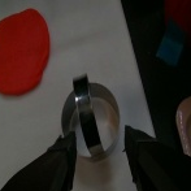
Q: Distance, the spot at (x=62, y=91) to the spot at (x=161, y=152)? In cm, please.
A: 14.4 cm
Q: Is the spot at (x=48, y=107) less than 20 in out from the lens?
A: yes
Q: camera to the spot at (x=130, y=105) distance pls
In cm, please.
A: 21.0 cm
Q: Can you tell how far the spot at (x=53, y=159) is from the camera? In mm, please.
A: 99 mm
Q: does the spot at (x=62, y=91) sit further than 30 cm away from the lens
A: no
